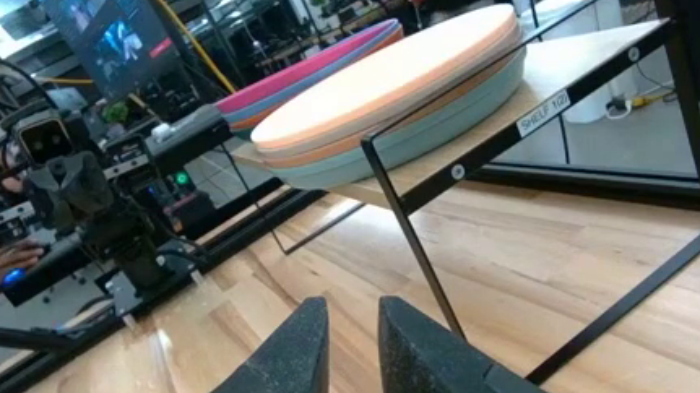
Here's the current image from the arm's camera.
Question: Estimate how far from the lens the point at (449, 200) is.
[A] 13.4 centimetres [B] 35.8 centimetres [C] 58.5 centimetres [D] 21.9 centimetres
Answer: [C] 58.5 centimetres

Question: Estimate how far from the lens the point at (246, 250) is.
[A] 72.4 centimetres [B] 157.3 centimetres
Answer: [A] 72.4 centimetres

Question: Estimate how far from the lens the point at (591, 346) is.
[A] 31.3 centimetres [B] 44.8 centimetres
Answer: [A] 31.3 centimetres

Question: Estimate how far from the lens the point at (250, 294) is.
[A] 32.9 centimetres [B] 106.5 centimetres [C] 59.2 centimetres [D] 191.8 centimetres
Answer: [C] 59.2 centimetres

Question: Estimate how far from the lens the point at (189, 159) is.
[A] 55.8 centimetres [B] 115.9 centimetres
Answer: [B] 115.9 centimetres

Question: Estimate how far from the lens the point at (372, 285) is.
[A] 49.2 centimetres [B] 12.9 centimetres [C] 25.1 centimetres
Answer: [A] 49.2 centimetres

